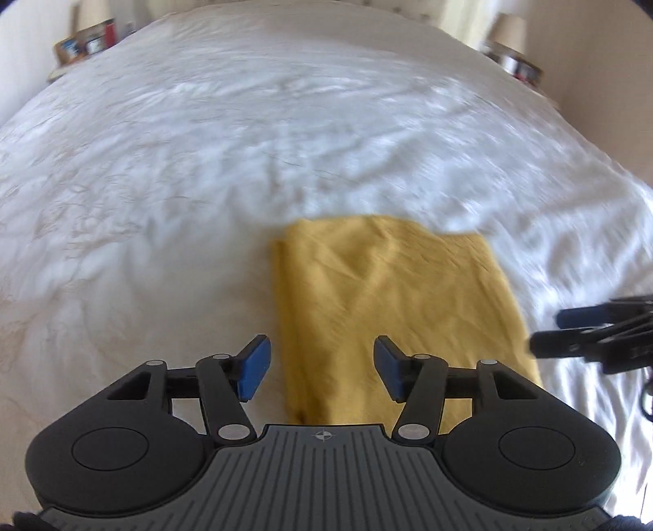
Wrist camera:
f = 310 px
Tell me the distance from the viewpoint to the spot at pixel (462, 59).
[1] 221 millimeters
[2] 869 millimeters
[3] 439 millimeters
2

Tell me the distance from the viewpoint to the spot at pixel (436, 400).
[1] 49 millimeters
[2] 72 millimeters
2

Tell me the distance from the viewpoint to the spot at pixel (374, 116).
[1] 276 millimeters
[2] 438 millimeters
2

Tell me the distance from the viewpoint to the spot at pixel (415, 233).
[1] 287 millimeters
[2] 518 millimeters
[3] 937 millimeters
1

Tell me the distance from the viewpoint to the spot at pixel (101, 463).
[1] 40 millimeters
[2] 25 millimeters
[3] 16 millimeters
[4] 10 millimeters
1

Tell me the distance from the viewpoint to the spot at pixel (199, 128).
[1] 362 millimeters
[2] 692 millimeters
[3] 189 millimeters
1

